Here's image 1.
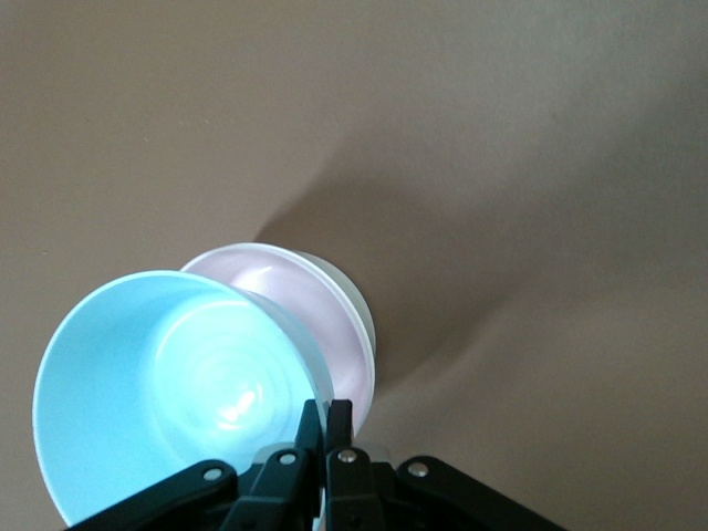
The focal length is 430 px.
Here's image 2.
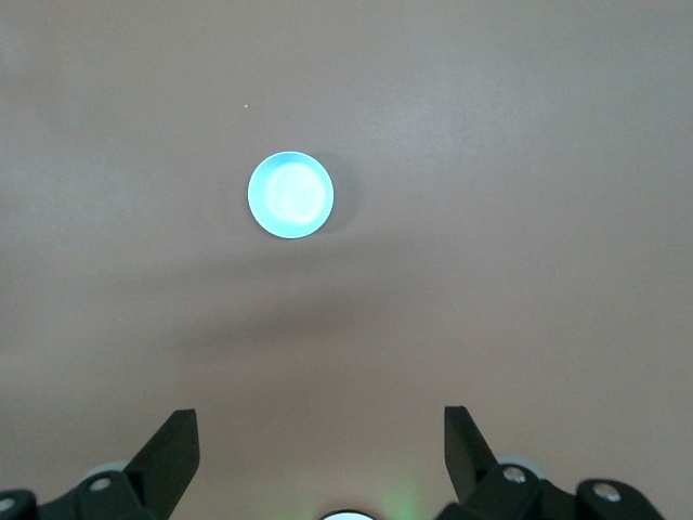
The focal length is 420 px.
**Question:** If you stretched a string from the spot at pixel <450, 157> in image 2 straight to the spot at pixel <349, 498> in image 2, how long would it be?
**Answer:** around 572 mm

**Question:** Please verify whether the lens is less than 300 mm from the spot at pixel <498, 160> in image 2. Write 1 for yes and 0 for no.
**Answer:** 0

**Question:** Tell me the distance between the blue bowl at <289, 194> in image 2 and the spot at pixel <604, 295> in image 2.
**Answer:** around 488 mm

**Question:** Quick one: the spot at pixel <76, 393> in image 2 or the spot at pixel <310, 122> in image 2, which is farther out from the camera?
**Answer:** the spot at pixel <76, 393> in image 2

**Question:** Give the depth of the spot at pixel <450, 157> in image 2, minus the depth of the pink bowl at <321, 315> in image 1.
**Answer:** 365 mm

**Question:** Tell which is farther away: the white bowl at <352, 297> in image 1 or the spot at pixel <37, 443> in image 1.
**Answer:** the white bowl at <352, 297> in image 1

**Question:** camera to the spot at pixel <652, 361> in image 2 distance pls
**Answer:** around 632 mm

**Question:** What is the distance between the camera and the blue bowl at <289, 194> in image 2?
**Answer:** around 604 mm

